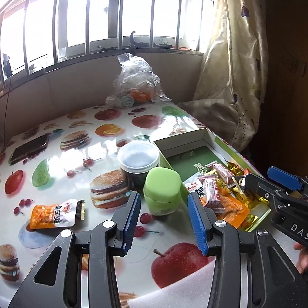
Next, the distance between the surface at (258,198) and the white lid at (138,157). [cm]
Roughly 23.5 cm.
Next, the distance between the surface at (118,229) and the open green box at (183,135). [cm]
Roughly 28.1 cm.
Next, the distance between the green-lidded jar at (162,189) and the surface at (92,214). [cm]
Roughly 13.4 cm.
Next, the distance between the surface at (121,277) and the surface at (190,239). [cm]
Roughly 11.9 cm.
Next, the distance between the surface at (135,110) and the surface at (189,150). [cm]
Roughly 27.3 cm.
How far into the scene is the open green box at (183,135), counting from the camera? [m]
Roughly 0.327 m.
